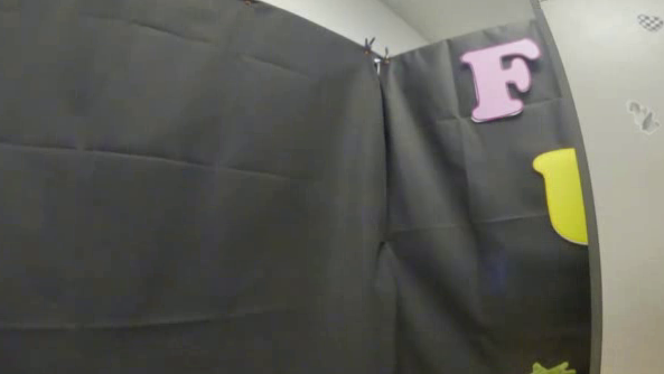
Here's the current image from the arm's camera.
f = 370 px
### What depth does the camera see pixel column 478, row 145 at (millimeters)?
1078 mm

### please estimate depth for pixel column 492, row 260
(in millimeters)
984 mm

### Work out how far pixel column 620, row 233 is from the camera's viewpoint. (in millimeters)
386 mm

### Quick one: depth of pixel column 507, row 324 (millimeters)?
924 mm

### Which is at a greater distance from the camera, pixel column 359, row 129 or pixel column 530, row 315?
pixel column 359, row 129

